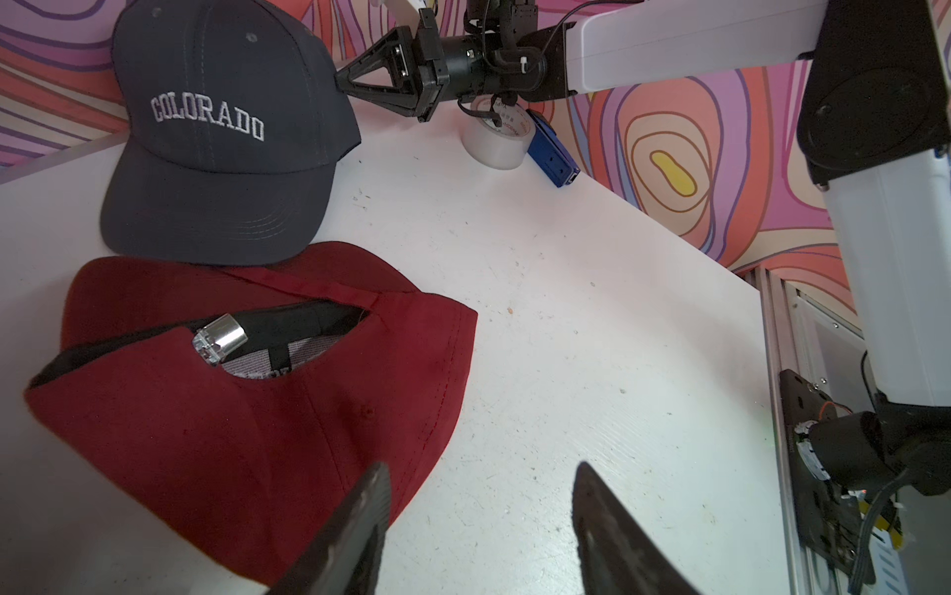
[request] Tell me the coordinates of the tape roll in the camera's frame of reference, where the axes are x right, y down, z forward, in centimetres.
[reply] 2.7, -18.5, 44.9
